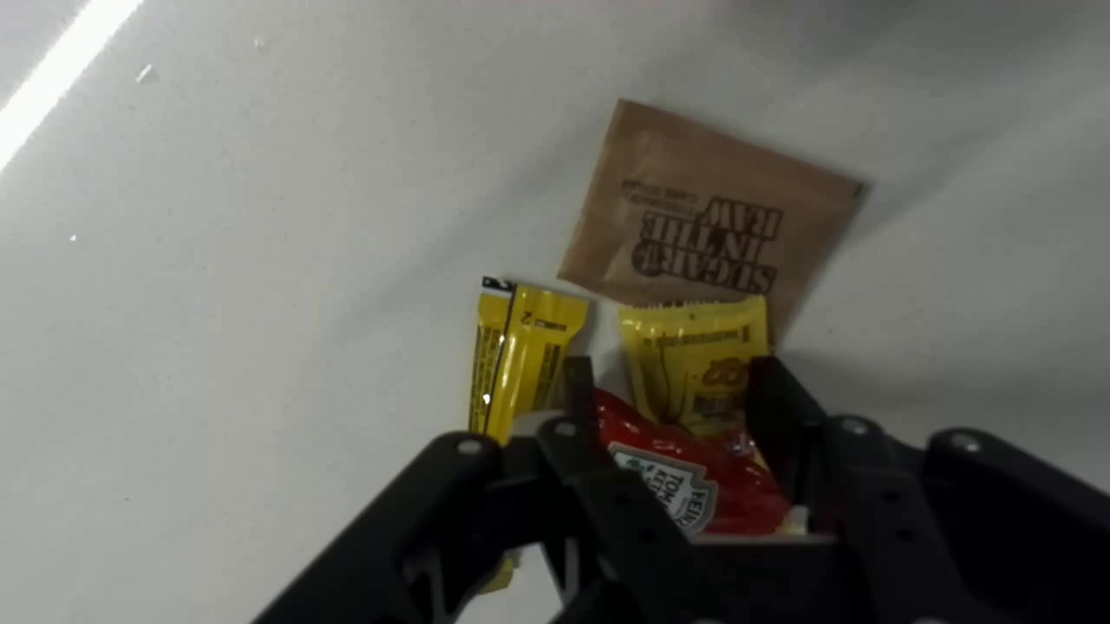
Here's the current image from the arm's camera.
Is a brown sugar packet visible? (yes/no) Yes
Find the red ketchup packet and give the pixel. (737, 499)
